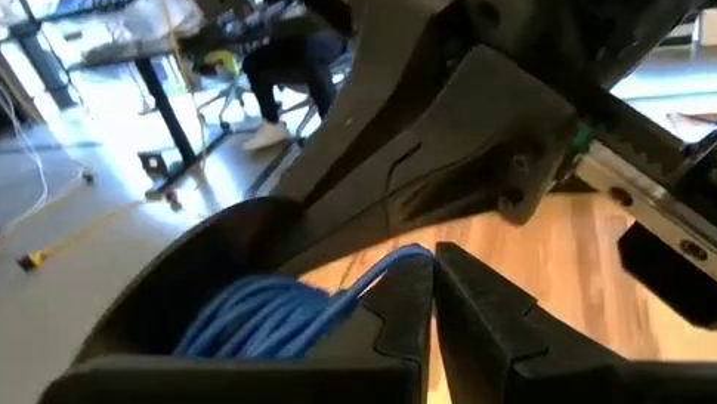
> Identify whichever of the point at 649,203 and the point at 584,213 lies farther from the camera.
The point at 584,213.
> Measured from the camera, is the point at 395,203 farther than the point at 110,388? Write 1 for yes and 0 for no.
1
> Depth estimate for the point at 410,12, please. Give it in centimeters.
Approx. 11.8 cm.
> Between the point at 121,204 and the point at 478,56, which is nearer the lens?
The point at 478,56.
> The point at 395,203 and the point at 478,56: distance (centimeters)?
Approx. 4.0 cm.
